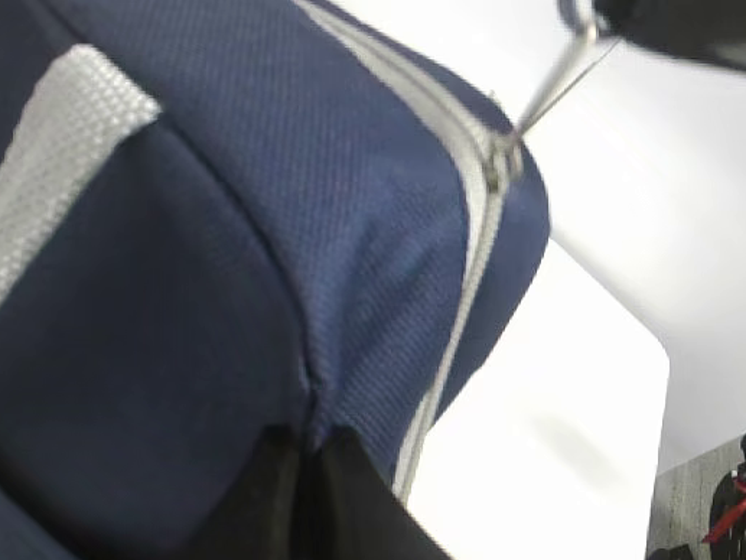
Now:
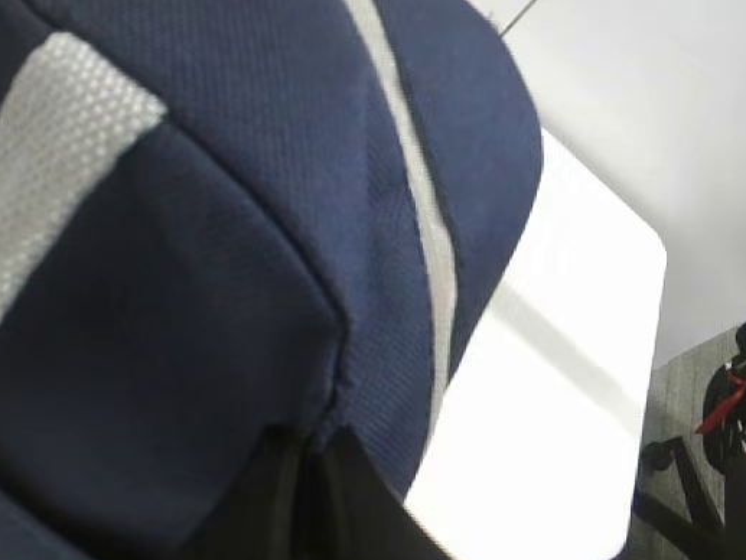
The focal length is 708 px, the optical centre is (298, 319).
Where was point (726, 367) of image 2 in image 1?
[732, 474]
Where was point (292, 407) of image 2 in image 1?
moved
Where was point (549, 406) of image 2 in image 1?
[556, 509]
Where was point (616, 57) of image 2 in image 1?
[619, 172]
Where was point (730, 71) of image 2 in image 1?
[729, 190]
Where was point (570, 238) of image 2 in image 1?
[576, 342]
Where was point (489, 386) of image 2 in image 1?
[497, 485]
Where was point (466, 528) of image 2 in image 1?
out of view
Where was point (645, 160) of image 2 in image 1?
[648, 270]
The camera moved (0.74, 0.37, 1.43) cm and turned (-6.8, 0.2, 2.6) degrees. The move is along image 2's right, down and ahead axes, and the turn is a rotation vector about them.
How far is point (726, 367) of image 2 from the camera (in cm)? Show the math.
Same point in image 1: (732, 474)
Lens distortion: small
With the camera's turn undone = (732, 474) rotated by (6.8, -0.2, -2.6) degrees = (726, 368)
Parallax in y = 368 - 367 = 1 px, too small to triangulate
Depth by eye: about 133.1 cm
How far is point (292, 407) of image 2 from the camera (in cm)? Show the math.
Same point in image 1: it moved, so can't triangulate
Depth by eye: about 11.4 cm
